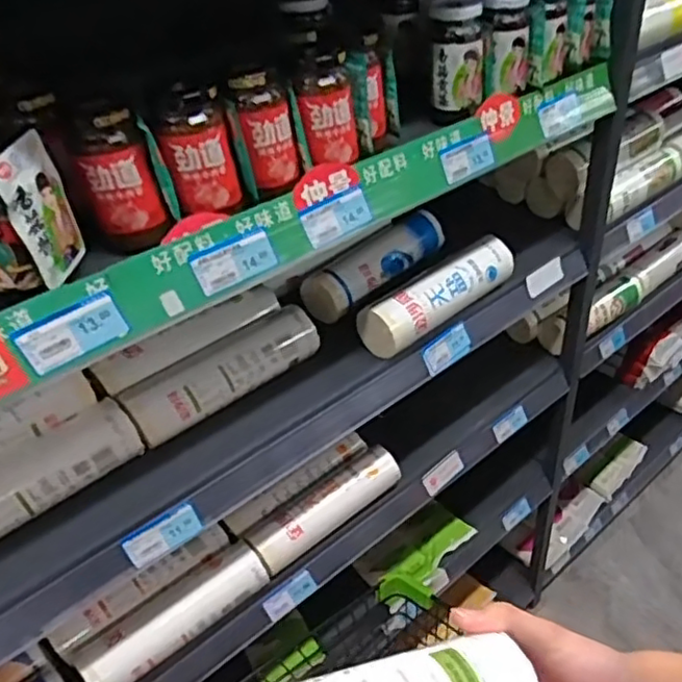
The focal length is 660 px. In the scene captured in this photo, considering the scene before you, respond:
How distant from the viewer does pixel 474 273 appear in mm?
902

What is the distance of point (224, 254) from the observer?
2.027 ft

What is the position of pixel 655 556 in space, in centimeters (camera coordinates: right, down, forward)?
(89.7, 61.1, 172.3)

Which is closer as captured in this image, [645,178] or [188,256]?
[188,256]

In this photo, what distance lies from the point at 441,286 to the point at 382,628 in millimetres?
653

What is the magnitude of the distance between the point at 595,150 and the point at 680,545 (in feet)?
4.23

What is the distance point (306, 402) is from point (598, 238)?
22.92 inches

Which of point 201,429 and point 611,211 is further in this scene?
point 611,211

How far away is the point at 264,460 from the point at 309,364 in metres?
0.13

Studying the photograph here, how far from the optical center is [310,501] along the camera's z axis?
36.24 inches

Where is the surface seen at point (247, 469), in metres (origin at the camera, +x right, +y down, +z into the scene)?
(-0.110, 0.156, 0.803)

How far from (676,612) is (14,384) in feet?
5.44

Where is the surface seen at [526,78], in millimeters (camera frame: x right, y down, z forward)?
(218, -298, 797)

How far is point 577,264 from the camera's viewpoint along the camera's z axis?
3.449 ft

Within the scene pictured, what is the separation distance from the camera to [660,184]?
43.57 inches

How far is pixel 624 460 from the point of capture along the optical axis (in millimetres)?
1830

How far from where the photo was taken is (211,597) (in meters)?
0.83

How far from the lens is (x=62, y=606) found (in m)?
0.70

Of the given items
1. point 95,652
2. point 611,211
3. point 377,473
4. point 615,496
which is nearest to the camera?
point 95,652

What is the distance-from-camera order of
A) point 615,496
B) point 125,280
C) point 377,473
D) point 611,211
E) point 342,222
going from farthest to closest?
point 615,496 → point 611,211 → point 377,473 → point 342,222 → point 125,280

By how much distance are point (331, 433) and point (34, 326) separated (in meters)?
0.39

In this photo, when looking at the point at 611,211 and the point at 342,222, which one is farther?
the point at 611,211

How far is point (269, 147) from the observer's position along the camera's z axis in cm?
63.8
